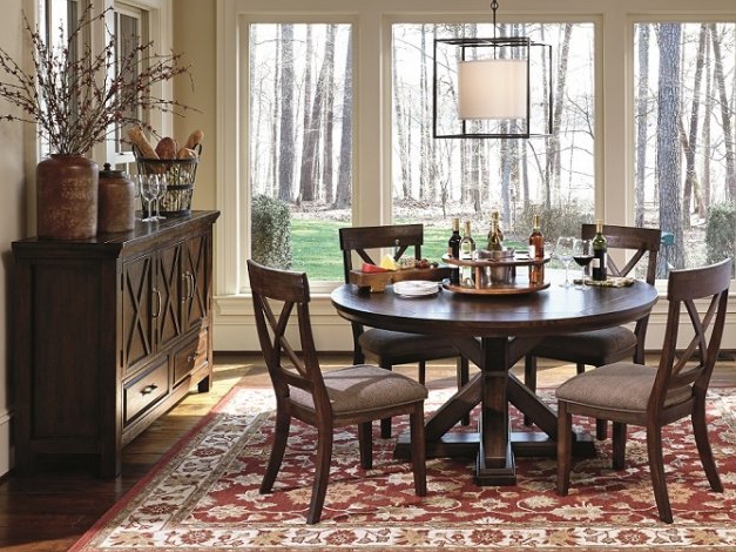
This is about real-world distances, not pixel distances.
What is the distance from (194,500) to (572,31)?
13.1 feet

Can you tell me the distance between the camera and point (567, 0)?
692 centimetres

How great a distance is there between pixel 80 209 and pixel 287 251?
2.73 meters

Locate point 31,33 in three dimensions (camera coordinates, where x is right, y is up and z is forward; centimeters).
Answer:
(-134, 96, 476)

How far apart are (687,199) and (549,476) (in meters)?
3.13

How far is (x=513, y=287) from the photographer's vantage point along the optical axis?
15.2 ft

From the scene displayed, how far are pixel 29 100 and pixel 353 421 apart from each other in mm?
1808

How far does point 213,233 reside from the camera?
6.85 metres

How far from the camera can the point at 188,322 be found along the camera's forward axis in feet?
19.1

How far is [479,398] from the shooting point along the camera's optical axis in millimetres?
4676

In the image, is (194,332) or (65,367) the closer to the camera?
(65,367)

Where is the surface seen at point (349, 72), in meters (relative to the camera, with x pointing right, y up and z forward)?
(-0.11, 1.21, 7.10)

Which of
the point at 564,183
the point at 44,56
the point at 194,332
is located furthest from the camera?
the point at 564,183

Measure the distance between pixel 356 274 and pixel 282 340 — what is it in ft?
2.31

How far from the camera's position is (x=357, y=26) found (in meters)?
7.02

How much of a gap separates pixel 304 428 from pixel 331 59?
8.64 ft

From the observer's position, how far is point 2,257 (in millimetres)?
4545

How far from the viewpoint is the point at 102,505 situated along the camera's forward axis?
4259mm

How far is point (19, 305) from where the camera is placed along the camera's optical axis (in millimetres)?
4509

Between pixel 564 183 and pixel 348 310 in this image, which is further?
pixel 564 183

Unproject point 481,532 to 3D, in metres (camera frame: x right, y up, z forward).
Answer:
(0.37, -0.83, 3.88)

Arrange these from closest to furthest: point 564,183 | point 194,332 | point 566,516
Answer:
1. point 566,516
2. point 194,332
3. point 564,183

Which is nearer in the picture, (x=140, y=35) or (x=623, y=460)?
(x=623, y=460)
